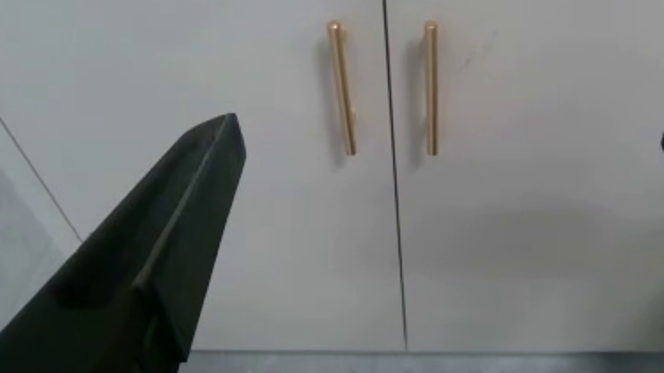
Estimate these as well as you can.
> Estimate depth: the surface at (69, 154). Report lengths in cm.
~68.1 centimetres
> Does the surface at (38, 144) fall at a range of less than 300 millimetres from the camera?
no
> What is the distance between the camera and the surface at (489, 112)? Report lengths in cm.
~57.4 centimetres
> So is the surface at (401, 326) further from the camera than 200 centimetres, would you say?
no
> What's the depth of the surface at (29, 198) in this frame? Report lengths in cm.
~74.7 centimetres
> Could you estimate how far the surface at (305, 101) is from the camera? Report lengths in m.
~0.590 metres
